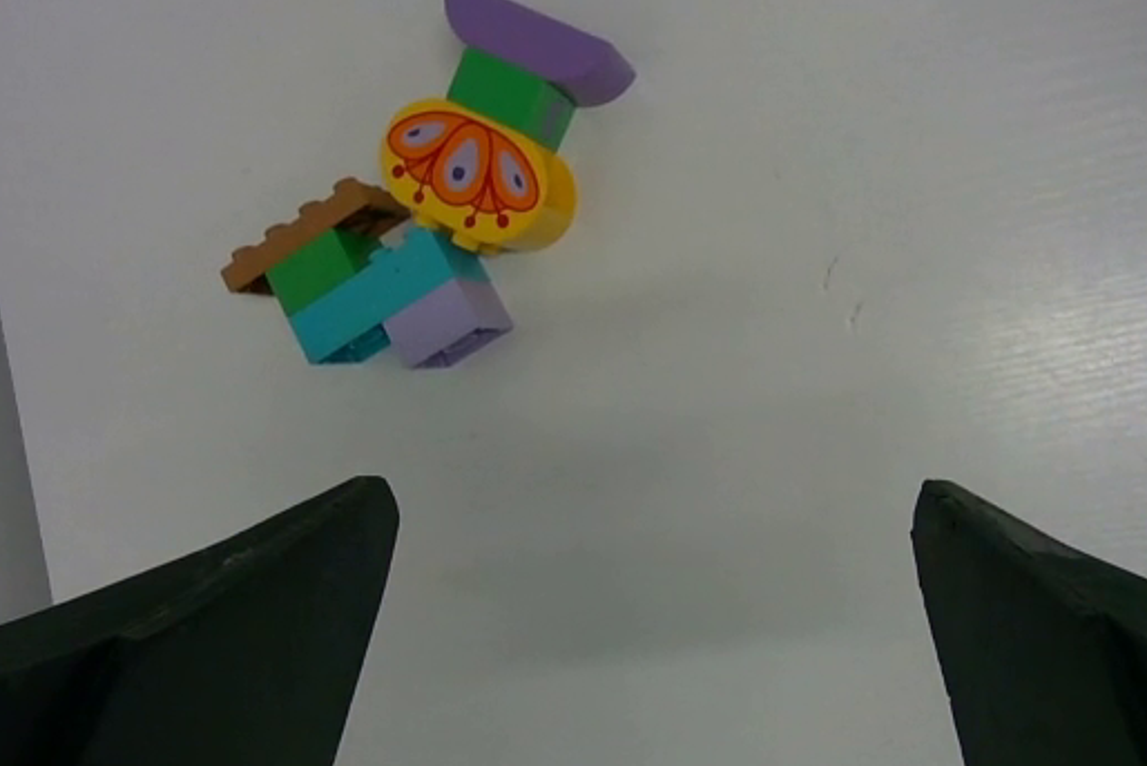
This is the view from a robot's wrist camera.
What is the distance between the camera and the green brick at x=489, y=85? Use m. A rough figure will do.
0.29 m
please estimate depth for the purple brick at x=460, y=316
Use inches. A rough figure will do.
12 in
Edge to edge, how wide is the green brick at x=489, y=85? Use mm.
19 mm
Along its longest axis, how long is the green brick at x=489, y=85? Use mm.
41 mm
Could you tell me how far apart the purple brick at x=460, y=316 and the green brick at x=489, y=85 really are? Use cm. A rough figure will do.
8 cm
